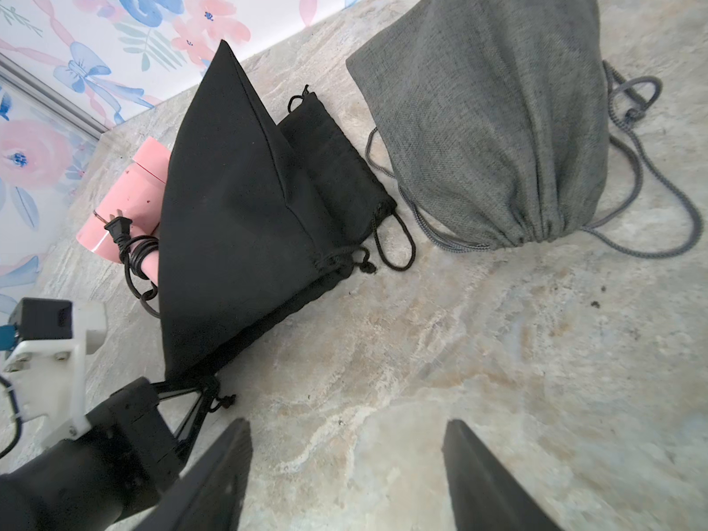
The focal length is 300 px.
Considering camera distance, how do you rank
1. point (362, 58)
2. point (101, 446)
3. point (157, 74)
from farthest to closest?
point (157, 74) → point (362, 58) → point (101, 446)

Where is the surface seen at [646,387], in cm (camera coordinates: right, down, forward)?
(17.8, 7.0, 18.3)

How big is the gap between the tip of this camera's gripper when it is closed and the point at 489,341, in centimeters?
16.6

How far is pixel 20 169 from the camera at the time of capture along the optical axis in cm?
61.2

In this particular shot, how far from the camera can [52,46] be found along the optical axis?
0.522 metres

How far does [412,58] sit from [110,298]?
0.529m

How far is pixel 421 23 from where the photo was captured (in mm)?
257

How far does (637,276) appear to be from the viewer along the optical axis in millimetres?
202

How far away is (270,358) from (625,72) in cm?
39.7

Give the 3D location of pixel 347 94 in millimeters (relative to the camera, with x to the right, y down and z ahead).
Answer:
(-10, -213, 397)

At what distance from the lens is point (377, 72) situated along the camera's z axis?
0.919 feet

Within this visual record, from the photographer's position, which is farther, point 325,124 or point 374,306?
point 325,124

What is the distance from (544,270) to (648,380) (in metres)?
0.083

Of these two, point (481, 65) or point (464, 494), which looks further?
point (481, 65)

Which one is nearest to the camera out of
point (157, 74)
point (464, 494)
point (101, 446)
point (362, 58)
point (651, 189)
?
point (464, 494)

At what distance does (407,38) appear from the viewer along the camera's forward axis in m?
0.264

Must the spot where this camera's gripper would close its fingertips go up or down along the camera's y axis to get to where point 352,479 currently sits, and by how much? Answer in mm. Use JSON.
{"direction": "down", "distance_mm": 106}

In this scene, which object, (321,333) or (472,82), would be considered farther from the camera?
(321,333)

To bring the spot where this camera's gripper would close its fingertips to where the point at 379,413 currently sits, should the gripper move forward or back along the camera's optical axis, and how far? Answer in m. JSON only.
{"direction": "forward", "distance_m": 0.146}

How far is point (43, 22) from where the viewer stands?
0.488 metres

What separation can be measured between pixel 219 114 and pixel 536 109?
0.869 ft

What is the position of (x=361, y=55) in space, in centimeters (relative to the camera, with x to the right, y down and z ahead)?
(0.7, -18.7, 28.5)

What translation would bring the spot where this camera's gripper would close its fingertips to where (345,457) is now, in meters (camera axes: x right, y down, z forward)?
(-0.007, 0.094, 0.145)

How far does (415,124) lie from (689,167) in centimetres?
19.4

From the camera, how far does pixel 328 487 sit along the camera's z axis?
23.8cm

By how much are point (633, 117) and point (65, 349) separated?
17.88 inches

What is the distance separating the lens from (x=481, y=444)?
79 millimetres
